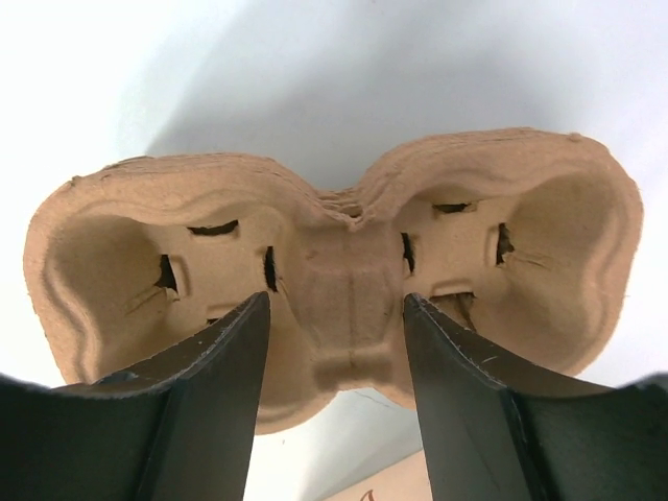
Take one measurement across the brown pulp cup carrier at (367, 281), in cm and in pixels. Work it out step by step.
Real span ~ 21.3 cm
Endpoints: (34, 307), (630, 262)
Span in pixels = sqrt((630 - 34)**2 + (307 - 262)**2) = 598 px
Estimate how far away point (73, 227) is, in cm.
13.4
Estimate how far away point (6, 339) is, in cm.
21.7
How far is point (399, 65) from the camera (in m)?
0.186
